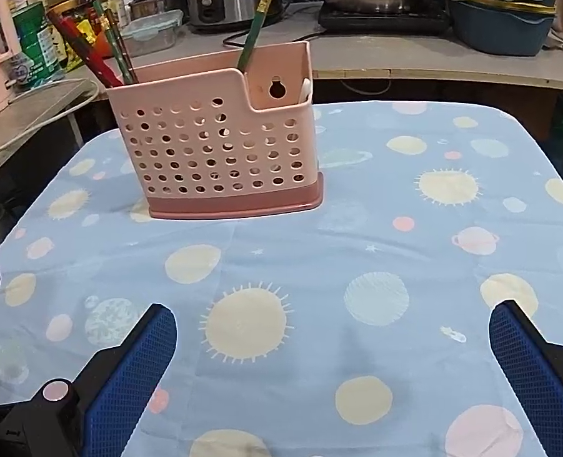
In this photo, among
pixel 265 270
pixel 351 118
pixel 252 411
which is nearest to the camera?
pixel 252 411

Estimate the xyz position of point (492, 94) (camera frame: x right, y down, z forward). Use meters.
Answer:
(0.388, -0.248, 0.614)

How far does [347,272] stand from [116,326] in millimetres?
196

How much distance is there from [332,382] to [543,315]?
0.163 meters

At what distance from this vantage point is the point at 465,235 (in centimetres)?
30.9

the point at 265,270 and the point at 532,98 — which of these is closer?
the point at 265,270

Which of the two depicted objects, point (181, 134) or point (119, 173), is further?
point (119, 173)

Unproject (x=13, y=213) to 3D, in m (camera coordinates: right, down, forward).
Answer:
(-0.526, -0.017, 0.623)

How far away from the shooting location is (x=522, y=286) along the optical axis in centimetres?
25.8

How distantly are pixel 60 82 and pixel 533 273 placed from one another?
0.844 m

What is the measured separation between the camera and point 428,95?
592 mm

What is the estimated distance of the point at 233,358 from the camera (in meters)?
0.261

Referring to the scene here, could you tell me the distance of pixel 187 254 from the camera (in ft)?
1.135

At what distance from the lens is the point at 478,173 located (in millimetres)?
373

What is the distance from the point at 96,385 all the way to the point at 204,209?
12.44 inches

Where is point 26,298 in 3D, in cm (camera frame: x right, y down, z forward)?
(-26.3, 7.5, 33.0)

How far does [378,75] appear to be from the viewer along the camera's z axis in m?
0.564

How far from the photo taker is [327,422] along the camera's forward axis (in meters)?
0.215

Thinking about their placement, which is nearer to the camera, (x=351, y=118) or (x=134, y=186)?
(x=134, y=186)

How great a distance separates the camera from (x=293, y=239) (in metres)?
0.339

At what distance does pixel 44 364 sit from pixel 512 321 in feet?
1.099

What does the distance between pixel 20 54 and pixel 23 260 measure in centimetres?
60.6

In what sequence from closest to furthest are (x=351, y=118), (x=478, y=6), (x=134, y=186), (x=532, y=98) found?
(x=134, y=186) < (x=351, y=118) < (x=478, y=6) < (x=532, y=98)
